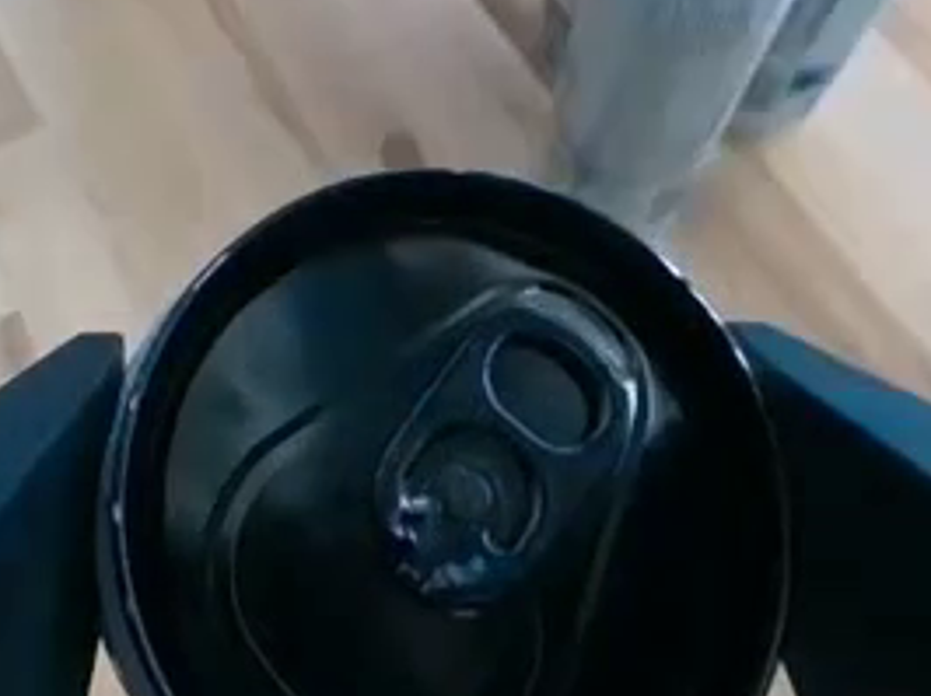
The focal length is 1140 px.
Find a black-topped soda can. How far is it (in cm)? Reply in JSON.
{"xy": [446, 494], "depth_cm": 8.7}
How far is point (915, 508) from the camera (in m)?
0.073
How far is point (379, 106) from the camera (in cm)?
45.2
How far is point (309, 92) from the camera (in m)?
0.455
